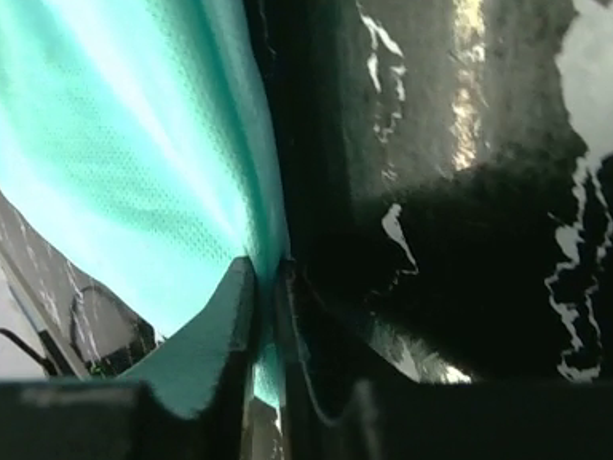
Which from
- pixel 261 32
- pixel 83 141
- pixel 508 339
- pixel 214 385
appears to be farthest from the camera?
pixel 83 141

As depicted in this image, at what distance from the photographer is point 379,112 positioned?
108 mm

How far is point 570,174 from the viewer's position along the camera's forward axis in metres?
0.083

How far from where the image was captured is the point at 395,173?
0.111 metres

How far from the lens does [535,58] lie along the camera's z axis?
0.080m

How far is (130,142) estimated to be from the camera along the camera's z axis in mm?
172

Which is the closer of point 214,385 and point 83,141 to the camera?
point 214,385

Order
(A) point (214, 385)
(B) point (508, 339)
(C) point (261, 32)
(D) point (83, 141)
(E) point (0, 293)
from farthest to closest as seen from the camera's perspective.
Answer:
1. (E) point (0, 293)
2. (D) point (83, 141)
3. (C) point (261, 32)
4. (B) point (508, 339)
5. (A) point (214, 385)

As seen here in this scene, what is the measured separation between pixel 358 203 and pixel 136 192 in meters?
0.081

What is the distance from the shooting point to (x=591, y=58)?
0.074 metres

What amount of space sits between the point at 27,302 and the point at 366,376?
0.719m

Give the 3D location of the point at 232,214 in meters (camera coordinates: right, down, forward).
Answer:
(-0.017, -0.003, 0.140)

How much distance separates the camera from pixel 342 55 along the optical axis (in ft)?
0.356

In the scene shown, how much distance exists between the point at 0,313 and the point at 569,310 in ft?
2.994

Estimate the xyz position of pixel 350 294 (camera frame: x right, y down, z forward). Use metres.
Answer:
(0.009, 0.014, 0.139)

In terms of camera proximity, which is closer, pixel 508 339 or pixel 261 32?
pixel 508 339

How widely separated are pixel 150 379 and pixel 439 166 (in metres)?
0.055

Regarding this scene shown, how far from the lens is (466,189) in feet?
0.325

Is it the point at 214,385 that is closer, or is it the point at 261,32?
the point at 214,385

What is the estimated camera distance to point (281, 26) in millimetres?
119

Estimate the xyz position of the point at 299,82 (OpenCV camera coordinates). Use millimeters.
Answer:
(-1, -29, 122)

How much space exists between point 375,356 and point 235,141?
0.060 metres

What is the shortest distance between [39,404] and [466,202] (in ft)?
0.259
